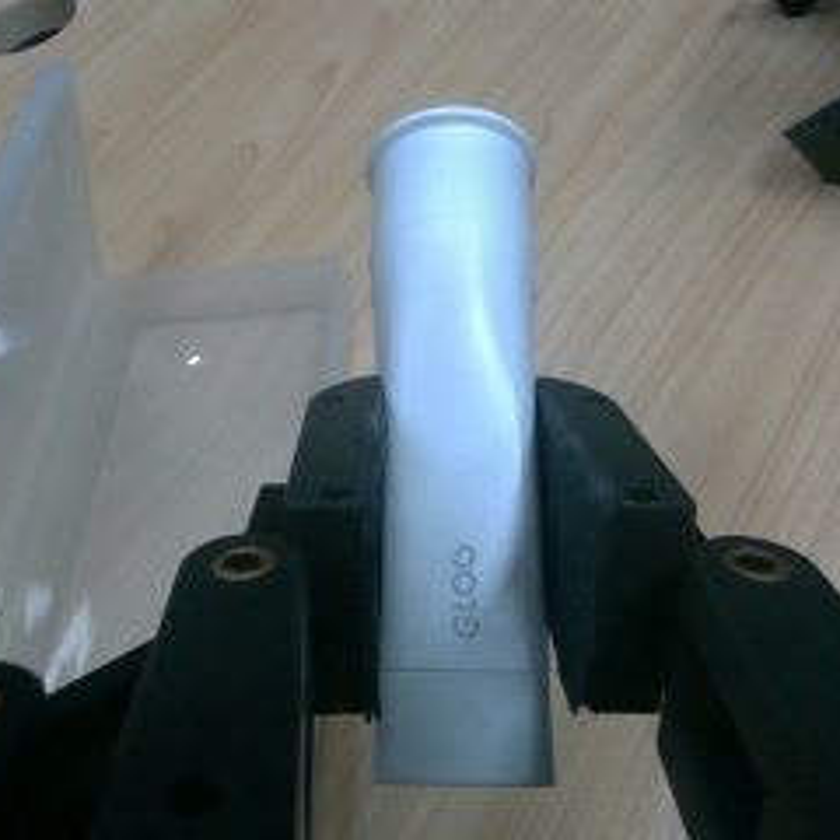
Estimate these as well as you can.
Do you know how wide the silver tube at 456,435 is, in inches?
0.7
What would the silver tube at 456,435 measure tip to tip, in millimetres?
83
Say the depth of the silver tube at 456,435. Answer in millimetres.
91
